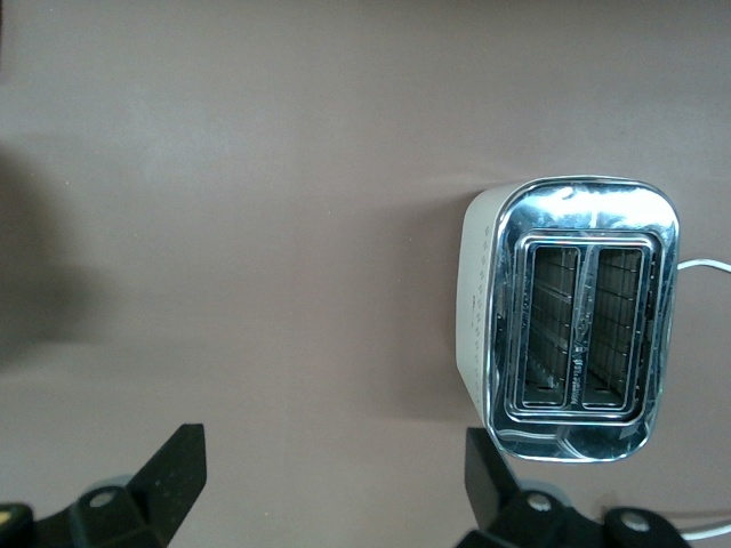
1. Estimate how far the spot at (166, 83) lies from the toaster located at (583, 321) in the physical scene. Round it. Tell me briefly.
Roughly 52 cm in a straight line.
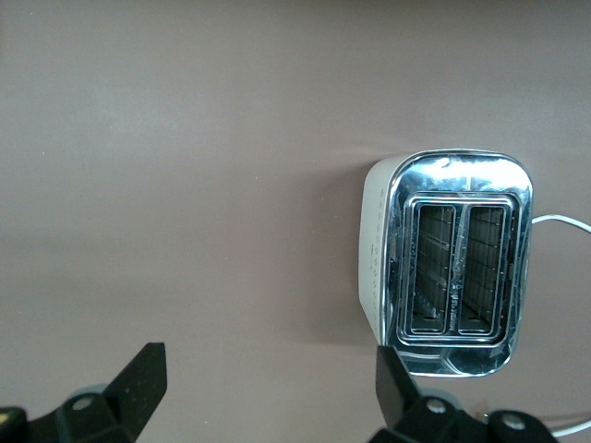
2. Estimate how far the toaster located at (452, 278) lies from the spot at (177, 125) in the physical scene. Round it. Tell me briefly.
Roughly 43 cm in a straight line.
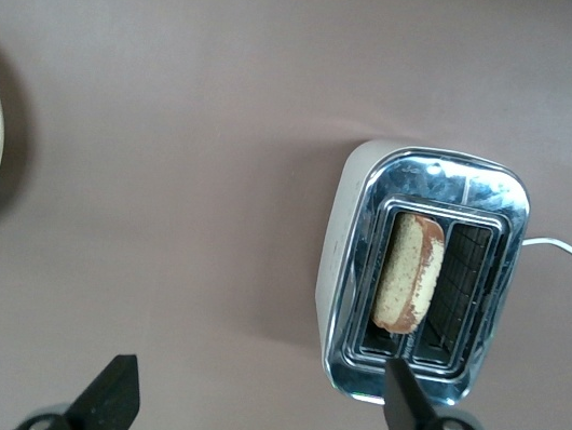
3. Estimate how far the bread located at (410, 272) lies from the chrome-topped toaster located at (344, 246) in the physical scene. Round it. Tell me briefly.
Roughly 6 cm in a straight line.
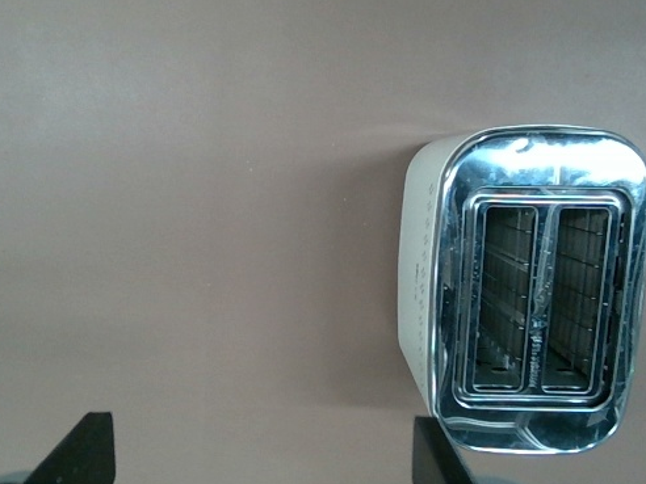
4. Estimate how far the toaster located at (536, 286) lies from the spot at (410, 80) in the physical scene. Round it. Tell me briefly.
Roughly 25 cm in a straight line.
